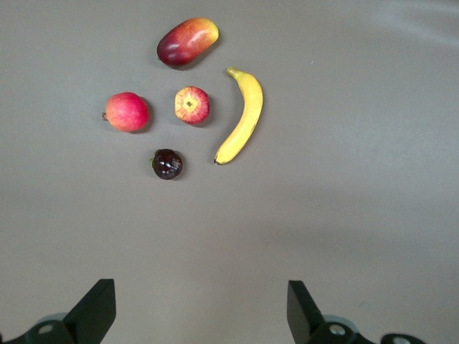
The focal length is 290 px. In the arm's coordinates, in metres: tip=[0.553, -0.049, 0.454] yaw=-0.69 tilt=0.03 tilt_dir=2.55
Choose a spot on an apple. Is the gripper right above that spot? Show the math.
Apple: at (192, 106)
Where the gripper would land: (221, 194)
Gap right in the image ≈ -0.048 m
Gap up in the image ≈ 0.173 m
Image right, in the arm's axes = (cos(yaw), sin(yaw)) = (cos(-0.69), sin(-0.69)) = (0.771, -0.637)
Image up, in the arm's axes = (-sin(yaw), cos(yaw)) = (0.637, 0.771)
Move = gap right × image right + gap up × image up = -0.048 × (0.771, -0.637) + 0.173 × (0.637, 0.771) = (0.073, 0.164) m
Goal = tip + move = (0.553, -0.049) + (0.073, 0.164) = (0.626, 0.115) m
Length of the move = √(0.073² + 0.164²) = 0.180 m
Lined up (within 0.02 m)? 0.180 ≥ 0.02, so no
